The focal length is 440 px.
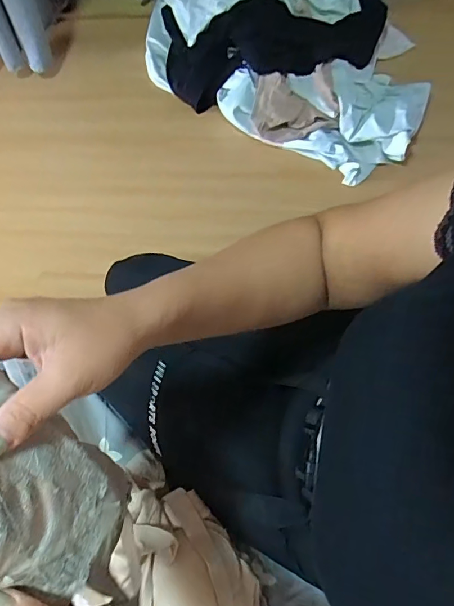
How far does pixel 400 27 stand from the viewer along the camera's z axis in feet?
4.491

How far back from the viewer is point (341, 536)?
0.279 m

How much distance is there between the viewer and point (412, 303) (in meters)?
0.300

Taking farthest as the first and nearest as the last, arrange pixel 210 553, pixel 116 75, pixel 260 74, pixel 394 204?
1. pixel 116 75
2. pixel 260 74
3. pixel 210 553
4. pixel 394 204

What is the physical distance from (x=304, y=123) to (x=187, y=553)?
43.27 inches

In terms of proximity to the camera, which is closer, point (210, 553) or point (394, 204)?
point (394, 204)

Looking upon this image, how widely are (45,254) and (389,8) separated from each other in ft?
3.801

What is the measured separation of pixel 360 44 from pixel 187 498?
1.254 m

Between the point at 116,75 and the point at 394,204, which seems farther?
the point at 116,75

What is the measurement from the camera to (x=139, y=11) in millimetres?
1440

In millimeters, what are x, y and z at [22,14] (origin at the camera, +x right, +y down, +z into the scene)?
(-587, -810, 1238)

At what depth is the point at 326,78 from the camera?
1221 millimetres

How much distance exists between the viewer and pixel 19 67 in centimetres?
133.1

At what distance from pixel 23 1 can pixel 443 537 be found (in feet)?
5.039

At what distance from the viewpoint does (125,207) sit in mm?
1250

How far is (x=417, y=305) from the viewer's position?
0.298 metres

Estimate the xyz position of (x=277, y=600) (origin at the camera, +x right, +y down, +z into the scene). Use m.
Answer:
(0.061, 0.383, 0.544)

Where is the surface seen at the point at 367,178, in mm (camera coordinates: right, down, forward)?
(358, -322, 1263)

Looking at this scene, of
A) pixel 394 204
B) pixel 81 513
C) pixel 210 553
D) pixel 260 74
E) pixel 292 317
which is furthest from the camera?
pixel 260 74

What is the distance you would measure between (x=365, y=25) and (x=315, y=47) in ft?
0.528

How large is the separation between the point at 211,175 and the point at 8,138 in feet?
2.028

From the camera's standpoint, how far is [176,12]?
53.90 inches

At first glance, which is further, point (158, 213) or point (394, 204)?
point (158, 213)
